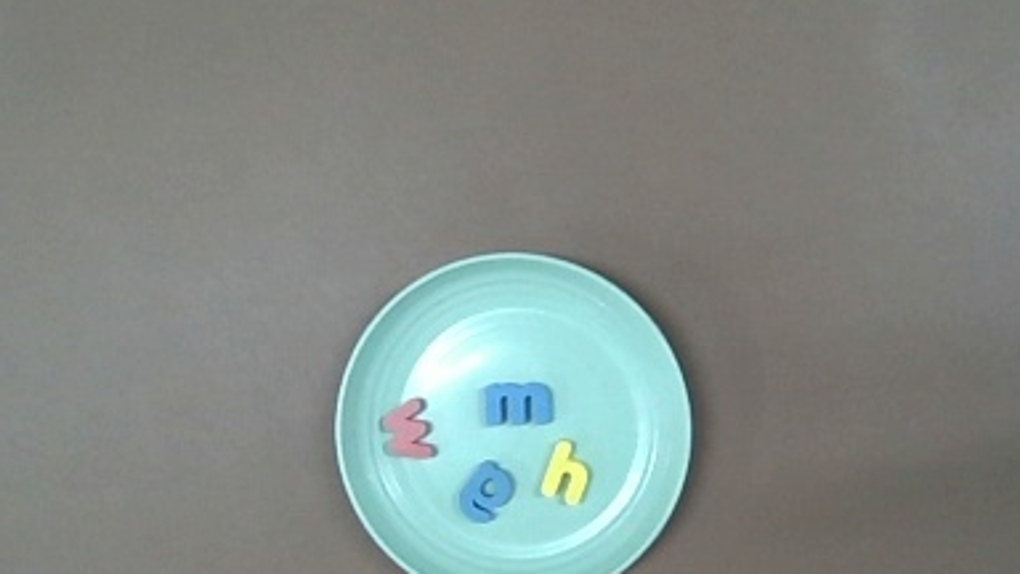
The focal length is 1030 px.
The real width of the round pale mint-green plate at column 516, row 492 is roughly 0.199 m.
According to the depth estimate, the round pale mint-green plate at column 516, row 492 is 0.599 m from the camera.
